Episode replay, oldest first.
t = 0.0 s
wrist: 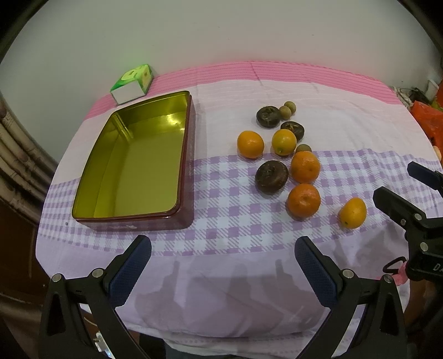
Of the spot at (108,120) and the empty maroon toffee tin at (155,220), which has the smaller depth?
The empty maroon toffee tin at (155,220).
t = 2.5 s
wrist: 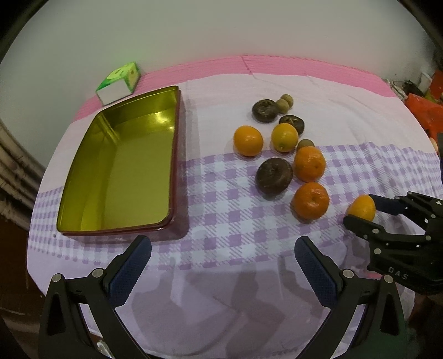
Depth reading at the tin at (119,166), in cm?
22.8 centimeters.
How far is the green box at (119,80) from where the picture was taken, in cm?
30.3 centimeters.
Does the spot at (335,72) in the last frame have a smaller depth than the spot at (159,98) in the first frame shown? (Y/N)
N.
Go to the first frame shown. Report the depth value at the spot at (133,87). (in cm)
35.6 centimeters.
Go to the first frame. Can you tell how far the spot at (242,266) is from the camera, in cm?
16.8 centimeters.
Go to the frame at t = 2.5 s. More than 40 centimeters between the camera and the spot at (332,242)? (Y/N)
N.
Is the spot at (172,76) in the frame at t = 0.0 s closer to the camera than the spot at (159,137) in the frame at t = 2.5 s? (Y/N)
N.
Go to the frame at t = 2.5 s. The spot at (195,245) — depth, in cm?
16.7 centimeters.
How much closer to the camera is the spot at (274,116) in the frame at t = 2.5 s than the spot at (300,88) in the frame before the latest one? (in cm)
9.2 centimeters.
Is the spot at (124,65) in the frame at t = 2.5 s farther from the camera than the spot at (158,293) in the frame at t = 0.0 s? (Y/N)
Y.
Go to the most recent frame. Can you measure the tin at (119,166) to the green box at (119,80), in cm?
26.2 centimeters.
